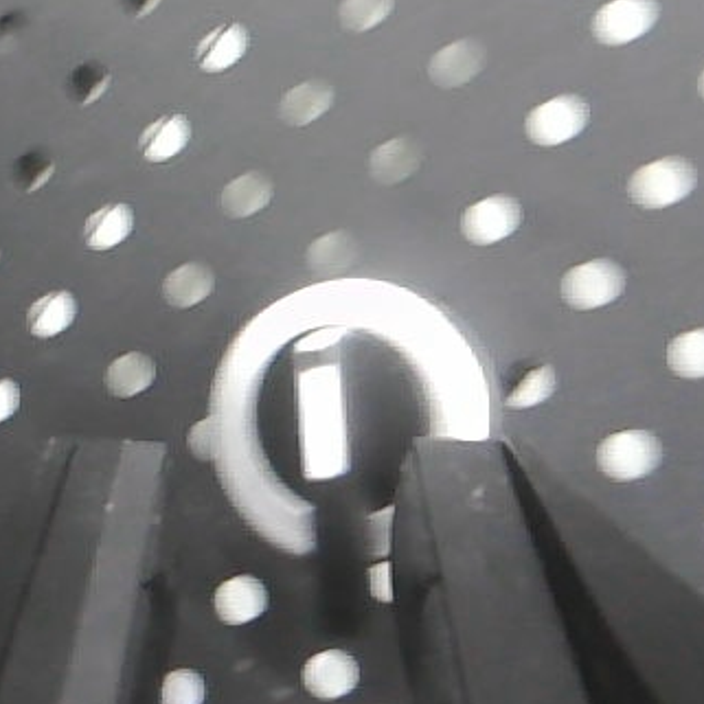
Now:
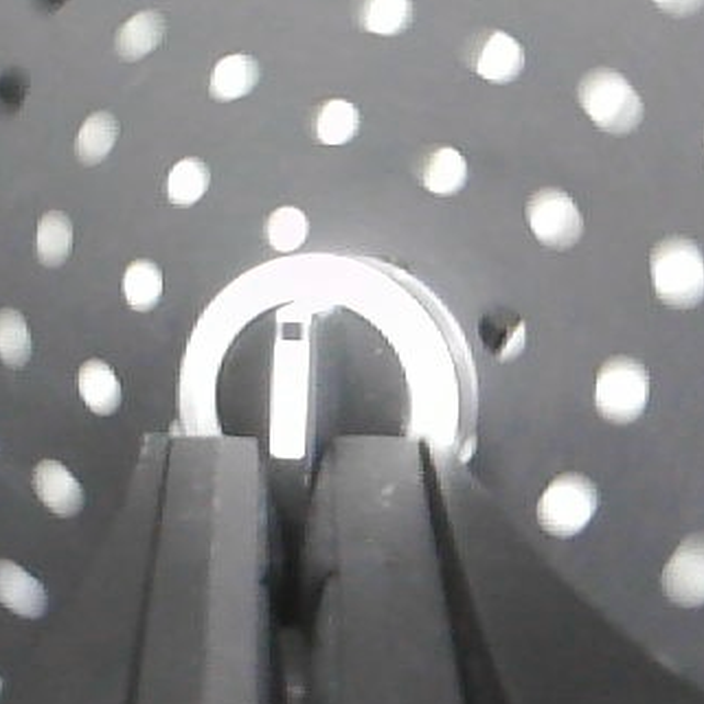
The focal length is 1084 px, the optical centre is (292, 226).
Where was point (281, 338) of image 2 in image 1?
[303, 362]
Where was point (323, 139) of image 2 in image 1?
[365, 181]
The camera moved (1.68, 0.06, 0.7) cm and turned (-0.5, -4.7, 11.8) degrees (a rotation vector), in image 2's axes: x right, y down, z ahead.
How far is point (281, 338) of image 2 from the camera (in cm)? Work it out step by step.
In image 1: (303, 362)
Lens distortion: small
Corrected for the turn = (303, 362) rotated by (0.5, 4.7, -11.8) degrees = (418, 339)
Shift in x = 418 - 281 = 137 px
Pixels from centre = 418 - 292 = 126 px
Depth = (focal length * move right - pixels from centre * move ahead) / shift = (1084 * 1.68 - 126 * 0.7) / 137 = (1821.12 - 88.2) / 137 = 1732.92 / 137 = 12.6 cm
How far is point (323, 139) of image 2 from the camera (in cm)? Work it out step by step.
In image 1: (365, 181)
Lens distortion: small
Corrected for the turn = (365, 181) rotated by (0.5, 4.7, -11.8) degrees = (443, 148)
Shift in x = 443 - 323 = 120 px
Pixels from centre = 443 - 292 = 151 px
Depth = (focal length * move right - pixels from centre * move ahead) / shift = (1084 * 1.68 - 151 * 0.7) / 120 = (1821.12 - 105.7) / 120 = 1715.42 / 120 = 14.3 cm
